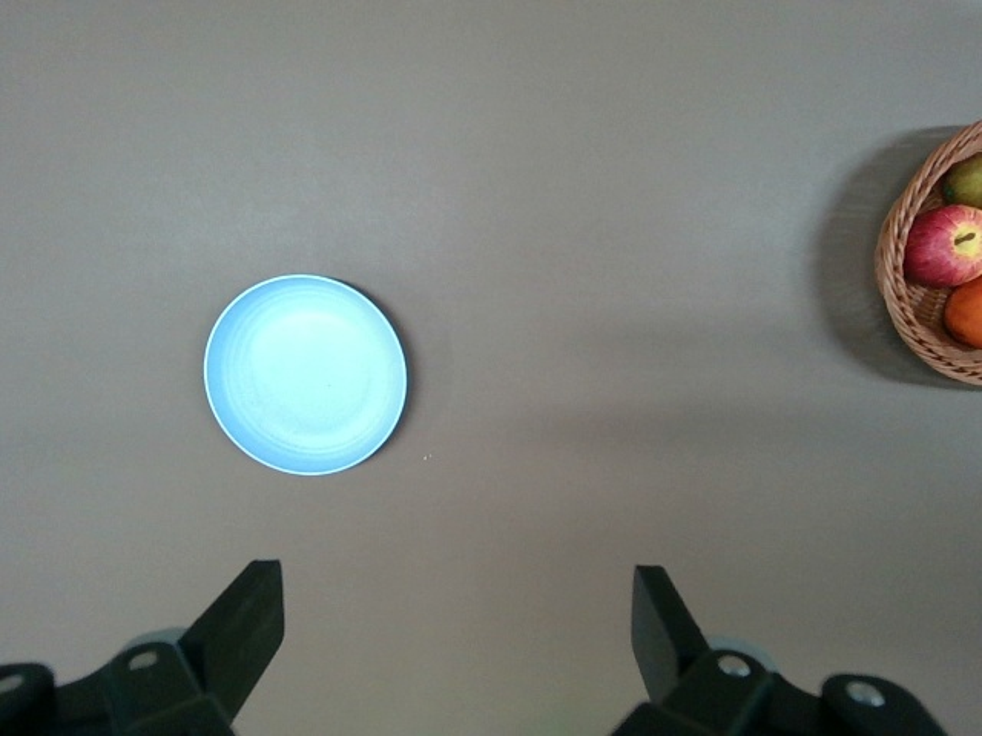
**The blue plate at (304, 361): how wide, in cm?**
19.8 cm

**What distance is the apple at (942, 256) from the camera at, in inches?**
20.2 in

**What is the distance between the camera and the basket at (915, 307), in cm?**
57.0 cm

